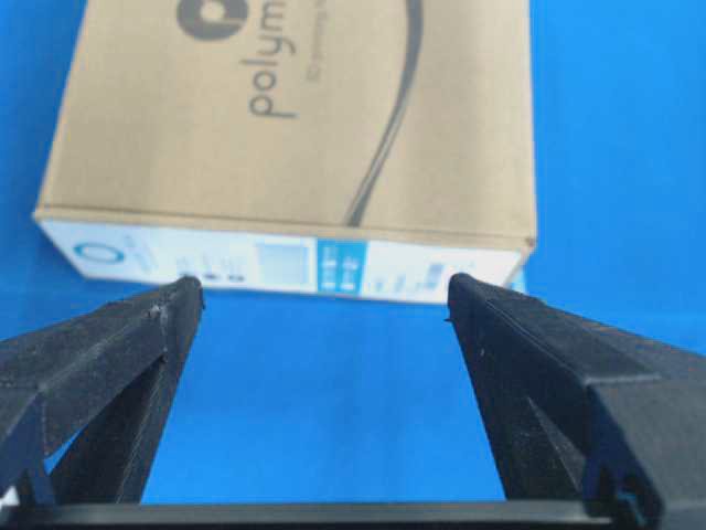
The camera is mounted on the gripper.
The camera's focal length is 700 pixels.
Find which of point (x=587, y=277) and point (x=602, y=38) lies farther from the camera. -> point (x=602, y=38)
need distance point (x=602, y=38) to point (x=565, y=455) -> about 349mm
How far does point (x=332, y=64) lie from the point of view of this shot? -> about 301mm
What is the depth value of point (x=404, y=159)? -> about 285mm
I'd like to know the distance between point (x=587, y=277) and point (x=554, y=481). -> about 243mm
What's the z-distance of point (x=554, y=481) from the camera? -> about 123mm
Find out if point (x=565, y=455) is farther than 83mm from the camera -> yep
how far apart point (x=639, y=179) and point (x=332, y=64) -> about 183mm
